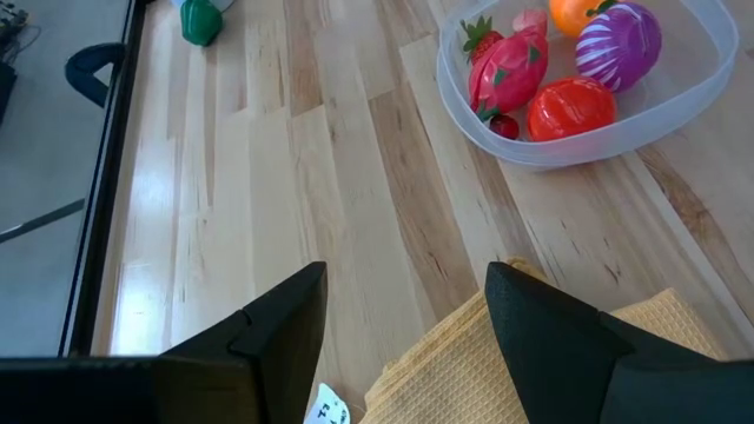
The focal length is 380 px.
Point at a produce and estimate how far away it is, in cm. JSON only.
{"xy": [619, 46], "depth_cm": 24.5}
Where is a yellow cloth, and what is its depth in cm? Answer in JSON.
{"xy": [445, 384], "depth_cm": 21.4}
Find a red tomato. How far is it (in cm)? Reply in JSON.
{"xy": [574, 107], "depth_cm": 25.1}
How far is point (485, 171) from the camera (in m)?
0.302
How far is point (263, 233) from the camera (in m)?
0.351
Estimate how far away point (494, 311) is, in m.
0.101
